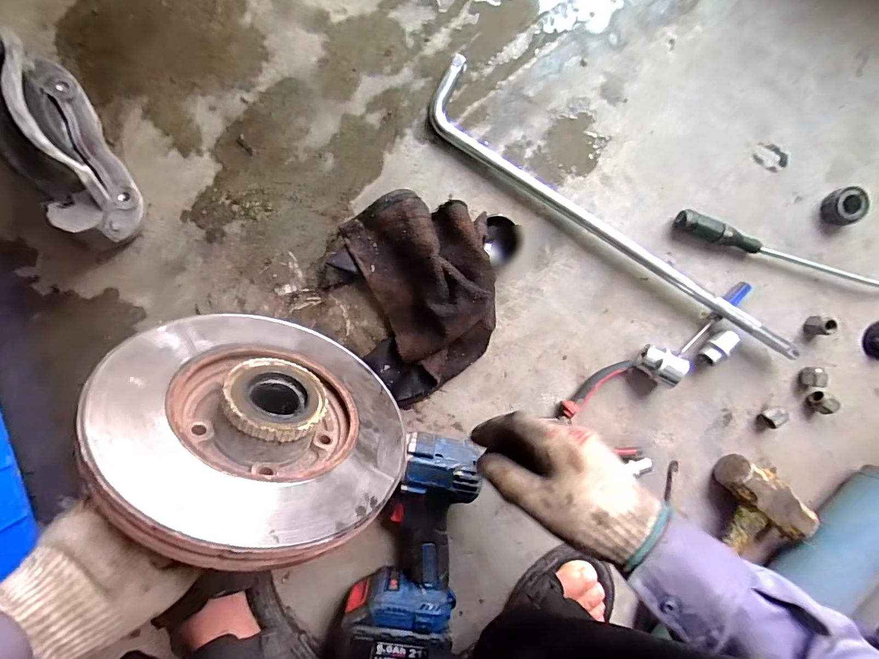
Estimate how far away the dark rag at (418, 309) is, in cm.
44.3
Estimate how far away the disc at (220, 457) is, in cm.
34.6
